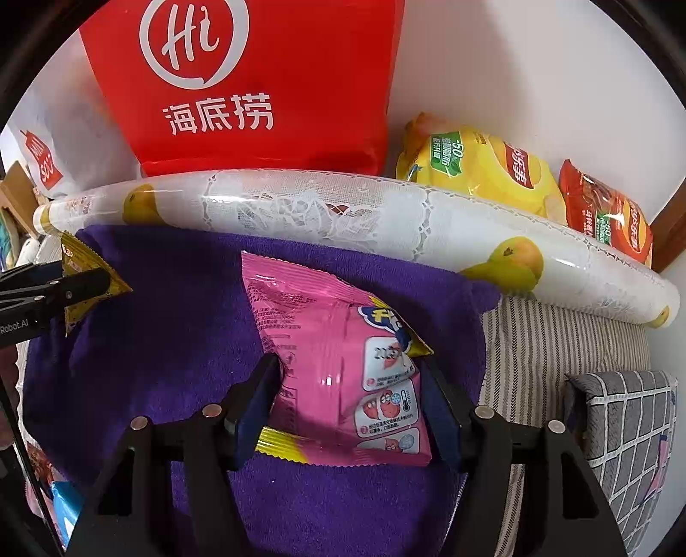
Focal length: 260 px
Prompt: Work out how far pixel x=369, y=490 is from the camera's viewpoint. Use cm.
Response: The z-distance from the camera to pixel x=369, y=490 is 11.2 cm.

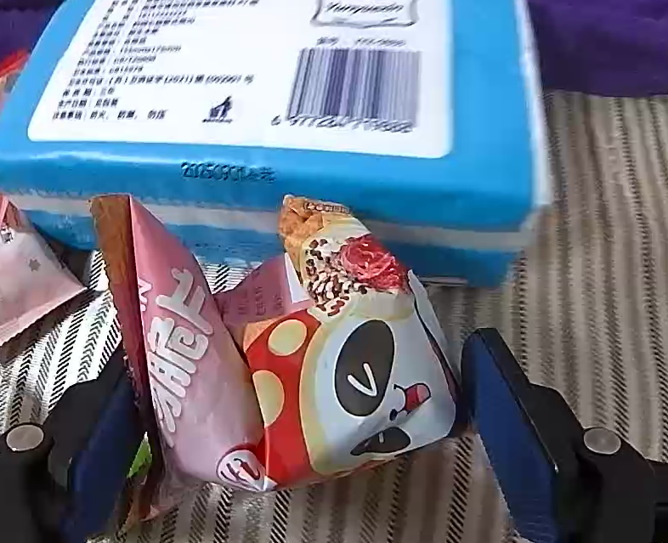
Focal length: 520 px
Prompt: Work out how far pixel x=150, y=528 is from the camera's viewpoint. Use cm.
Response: The z-distance from the camera to pixel x=150, y=528 is 13.4 cm.

